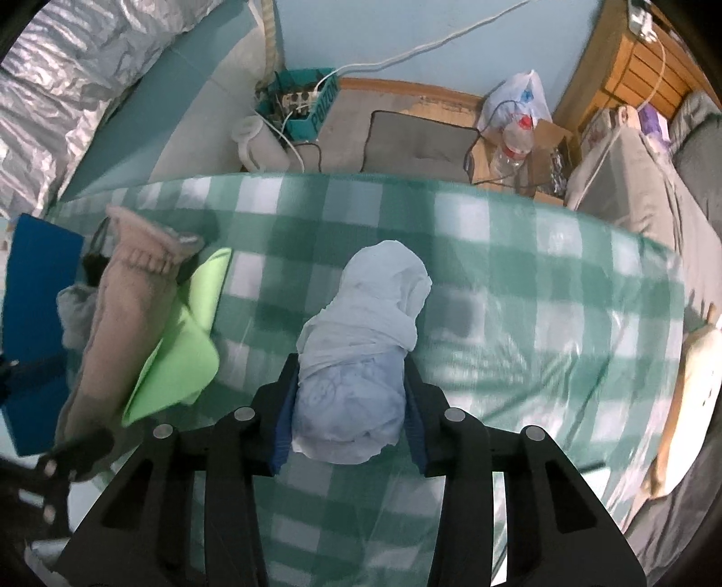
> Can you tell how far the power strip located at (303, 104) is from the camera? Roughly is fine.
I'd estimate 92 centimeters.
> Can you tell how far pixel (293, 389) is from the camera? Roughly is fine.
I'd estimate 9 centimeters.
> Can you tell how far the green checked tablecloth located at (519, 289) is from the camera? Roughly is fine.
I'd estimate 14 centimeters.
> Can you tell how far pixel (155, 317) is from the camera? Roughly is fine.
I'd estimate 13 centimeters.
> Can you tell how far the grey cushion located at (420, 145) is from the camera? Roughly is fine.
I'd estimate 63 centimeters.
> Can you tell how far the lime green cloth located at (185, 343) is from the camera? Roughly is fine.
I'd estimate 15 centimeters.
